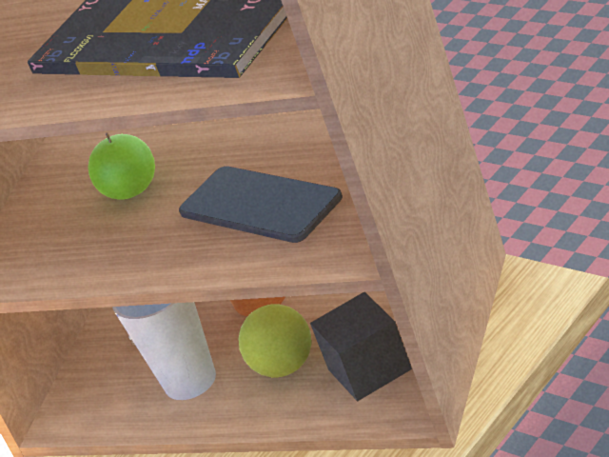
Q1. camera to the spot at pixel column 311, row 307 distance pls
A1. 1.65 m

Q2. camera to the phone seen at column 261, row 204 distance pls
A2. 1.48 m

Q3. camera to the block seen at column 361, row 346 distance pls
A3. 1.50 m

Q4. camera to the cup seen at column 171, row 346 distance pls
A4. 1.56 m

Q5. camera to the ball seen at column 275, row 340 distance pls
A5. 1.54 m

